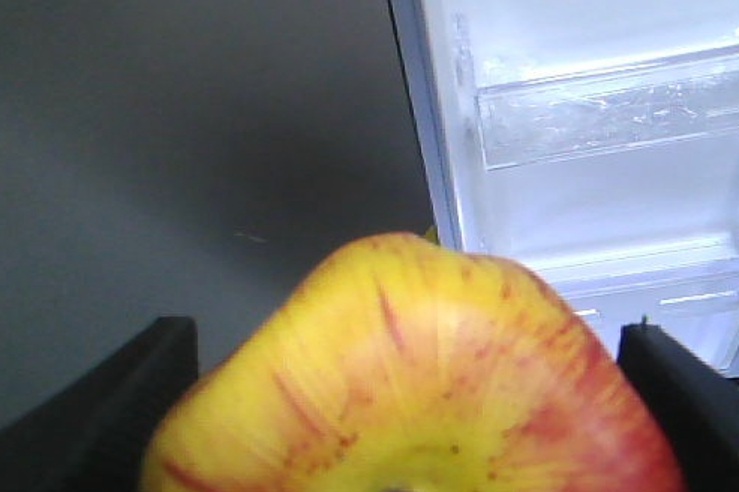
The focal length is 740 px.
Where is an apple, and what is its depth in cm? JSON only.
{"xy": [421, 416], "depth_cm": 8.6}
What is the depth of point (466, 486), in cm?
8.6
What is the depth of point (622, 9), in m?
0.52
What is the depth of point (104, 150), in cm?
128.9
